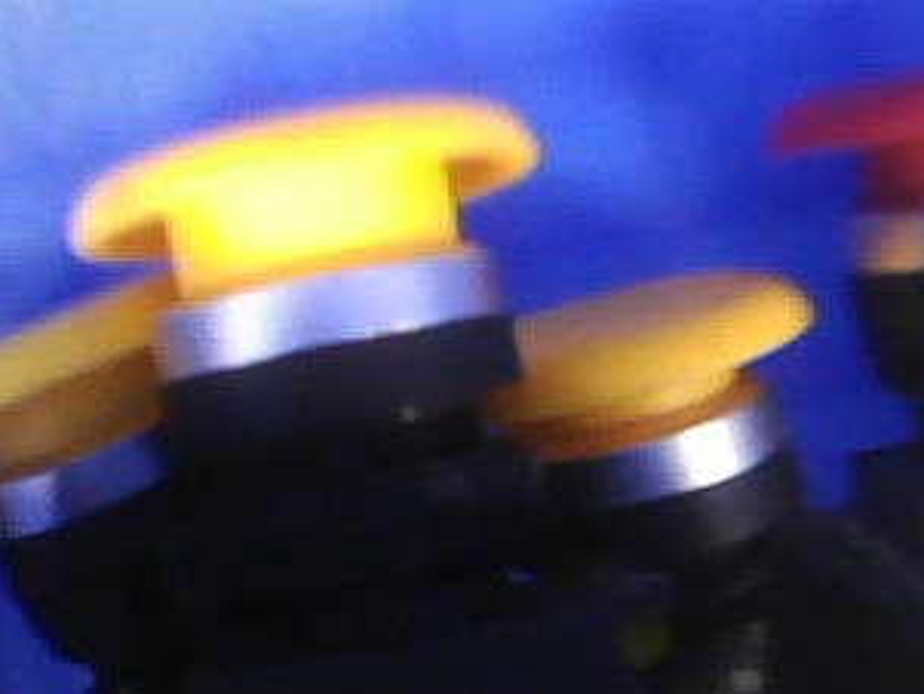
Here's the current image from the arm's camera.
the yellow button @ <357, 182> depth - 10.8 cm
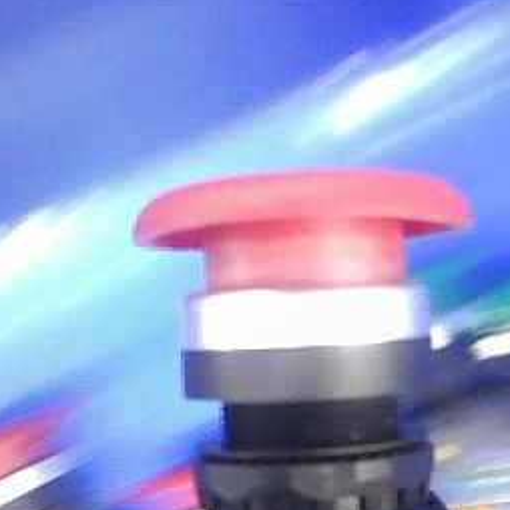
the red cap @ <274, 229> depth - 10.8 cm
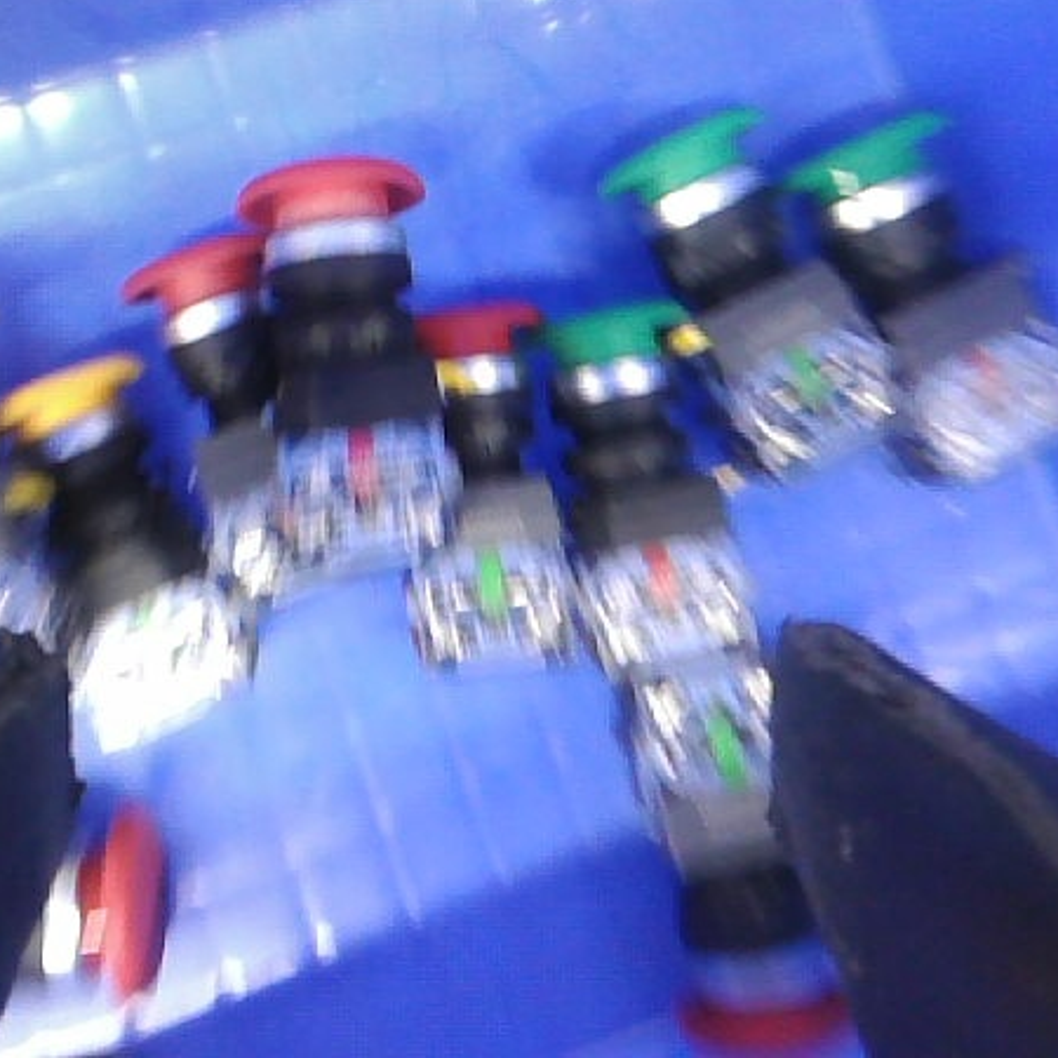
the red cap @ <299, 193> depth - 21.6 cm
